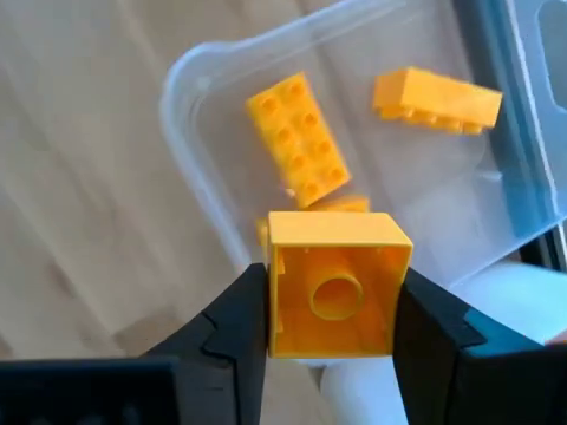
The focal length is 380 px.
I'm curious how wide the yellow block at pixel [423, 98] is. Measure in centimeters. 2.7 centimeters
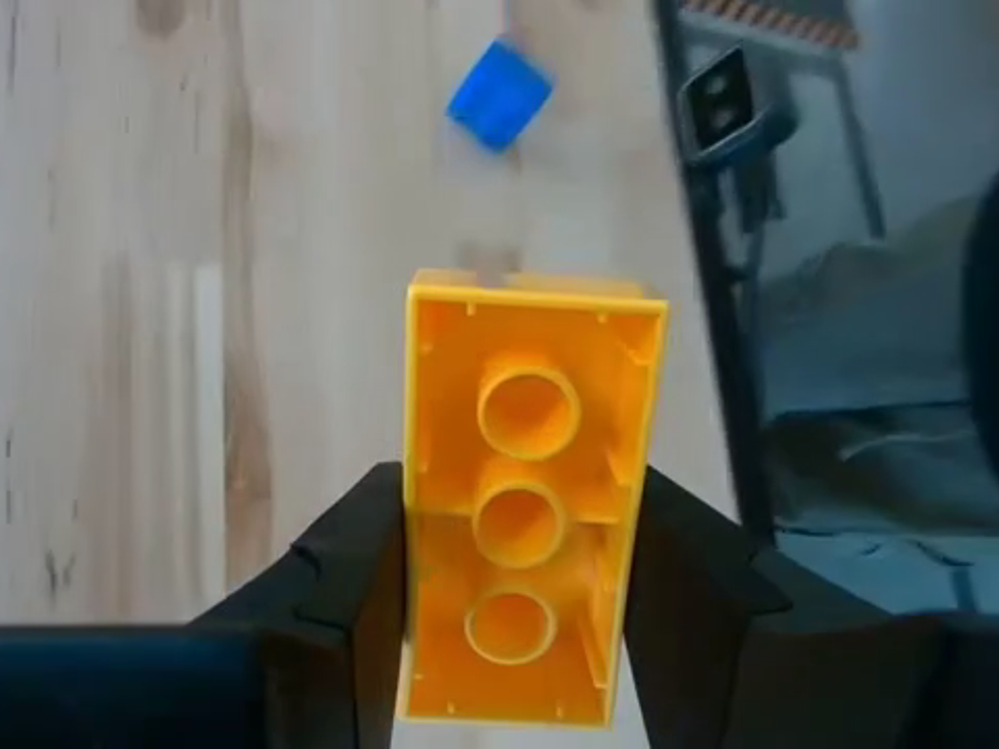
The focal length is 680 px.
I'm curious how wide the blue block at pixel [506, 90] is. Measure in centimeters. 3.2 centimeters
